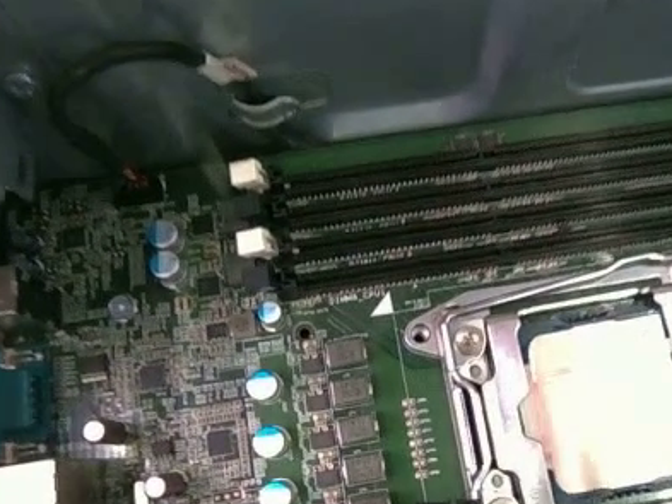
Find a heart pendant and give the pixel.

I can't find the heart pendant in this picture.

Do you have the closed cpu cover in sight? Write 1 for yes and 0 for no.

1

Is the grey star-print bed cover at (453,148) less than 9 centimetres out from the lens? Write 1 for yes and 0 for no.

I don't see a grey star-print bed cover.

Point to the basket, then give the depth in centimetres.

This photo doesn't show any basket.

